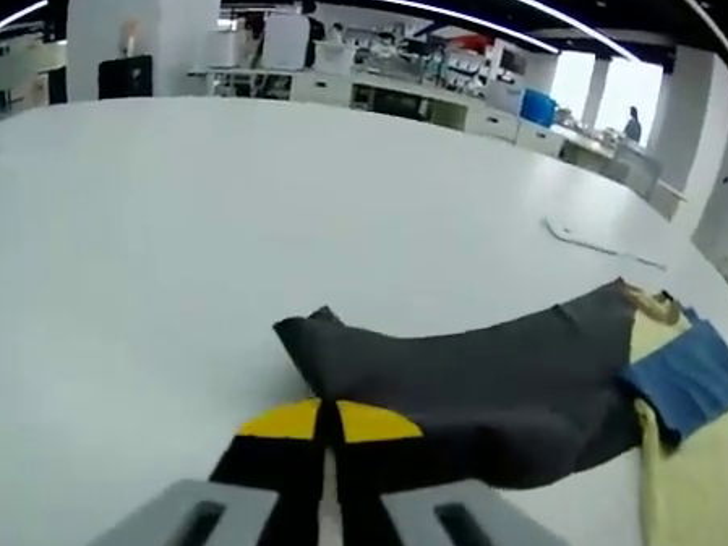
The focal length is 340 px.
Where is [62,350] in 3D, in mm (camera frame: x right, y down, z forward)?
(-185, 52, 148)

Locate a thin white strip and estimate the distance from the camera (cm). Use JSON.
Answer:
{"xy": [594, 247], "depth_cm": 41.1}

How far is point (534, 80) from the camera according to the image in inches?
213.85

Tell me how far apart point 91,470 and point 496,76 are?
5604 mm

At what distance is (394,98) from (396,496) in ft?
11.28

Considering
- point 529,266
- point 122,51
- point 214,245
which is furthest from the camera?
point 122,51

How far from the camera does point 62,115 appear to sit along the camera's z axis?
2.064ft

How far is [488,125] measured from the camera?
2.09 metres

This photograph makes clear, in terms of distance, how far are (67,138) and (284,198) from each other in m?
0.56

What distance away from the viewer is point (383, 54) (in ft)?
15.76

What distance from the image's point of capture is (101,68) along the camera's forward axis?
4.632ft

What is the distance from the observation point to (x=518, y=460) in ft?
0.46

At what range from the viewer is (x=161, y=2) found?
60.15 inches

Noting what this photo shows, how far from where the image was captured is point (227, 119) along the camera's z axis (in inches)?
24.71

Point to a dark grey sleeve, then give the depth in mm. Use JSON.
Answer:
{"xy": [472, 389], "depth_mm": 187}

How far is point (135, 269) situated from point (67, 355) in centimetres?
9.2

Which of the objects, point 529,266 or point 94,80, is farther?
point 94,80

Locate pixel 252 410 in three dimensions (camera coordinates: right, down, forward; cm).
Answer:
(-5.4, 7.0, 15.6)
